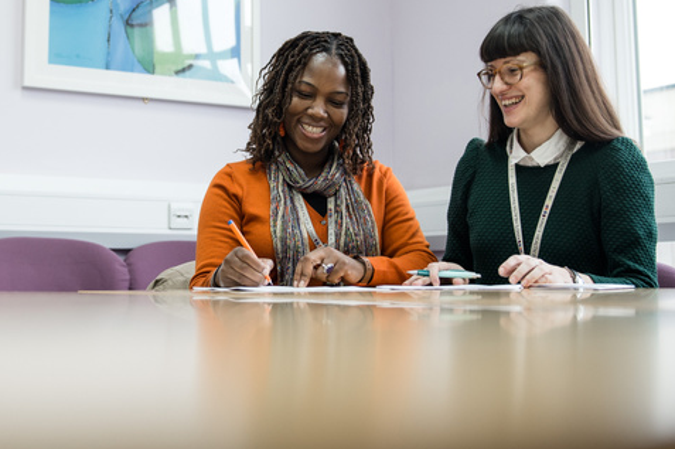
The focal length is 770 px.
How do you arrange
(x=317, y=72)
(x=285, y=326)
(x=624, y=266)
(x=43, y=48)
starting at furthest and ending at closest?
(x=43, y=48), (x=317, y=72), (x=624, y=266), (x=285, y=326)

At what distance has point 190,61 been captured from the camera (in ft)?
9.91

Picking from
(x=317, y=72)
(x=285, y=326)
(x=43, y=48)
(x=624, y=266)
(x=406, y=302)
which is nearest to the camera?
(x=285, y=326)

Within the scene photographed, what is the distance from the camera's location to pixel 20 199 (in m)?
2.61

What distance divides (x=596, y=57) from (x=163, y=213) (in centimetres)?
169

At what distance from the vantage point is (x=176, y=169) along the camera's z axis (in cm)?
303

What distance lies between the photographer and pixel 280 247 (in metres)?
1.70

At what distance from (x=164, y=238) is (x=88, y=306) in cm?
261

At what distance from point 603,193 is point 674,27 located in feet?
4.62

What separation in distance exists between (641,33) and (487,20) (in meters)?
0.57

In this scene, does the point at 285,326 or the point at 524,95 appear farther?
the point at 524,95

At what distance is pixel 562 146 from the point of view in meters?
1.75

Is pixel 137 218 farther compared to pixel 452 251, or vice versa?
pixel 137 218

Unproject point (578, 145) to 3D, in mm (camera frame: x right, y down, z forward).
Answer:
(520, -175, 1741)

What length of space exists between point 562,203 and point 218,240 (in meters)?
0.74

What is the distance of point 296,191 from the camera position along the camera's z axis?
1788 mm

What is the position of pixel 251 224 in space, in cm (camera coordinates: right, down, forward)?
(-20, 0, 174)

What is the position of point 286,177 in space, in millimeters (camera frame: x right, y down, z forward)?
(-120, -109, 1800)

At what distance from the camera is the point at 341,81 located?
1.87m

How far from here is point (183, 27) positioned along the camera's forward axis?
300 cm

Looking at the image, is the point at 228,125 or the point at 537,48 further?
the point at 228,125

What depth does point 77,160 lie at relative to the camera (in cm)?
282

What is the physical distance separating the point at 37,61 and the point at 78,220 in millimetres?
604
